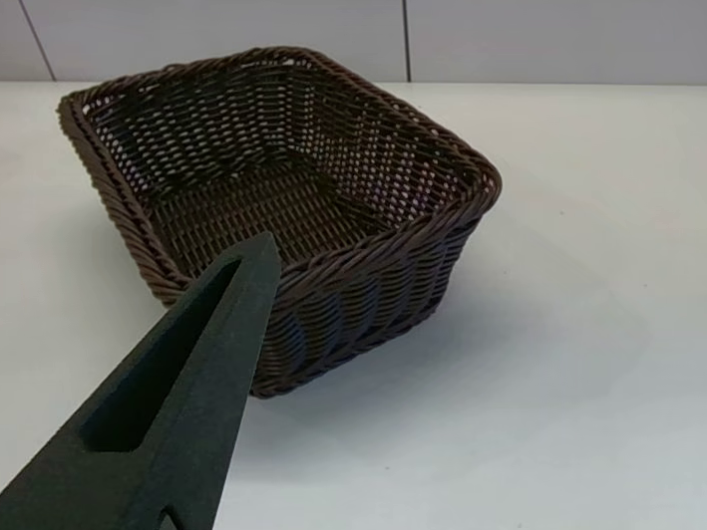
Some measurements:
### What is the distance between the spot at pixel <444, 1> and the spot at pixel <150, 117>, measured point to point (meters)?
0.322 meters

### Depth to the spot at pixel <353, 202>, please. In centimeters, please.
51.3 centimeters

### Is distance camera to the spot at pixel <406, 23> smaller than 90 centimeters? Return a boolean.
true

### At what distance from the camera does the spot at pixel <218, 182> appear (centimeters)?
55.8 centimeters

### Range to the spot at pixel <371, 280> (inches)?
13.4 inches

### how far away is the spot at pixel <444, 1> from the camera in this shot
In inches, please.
25.9 inches

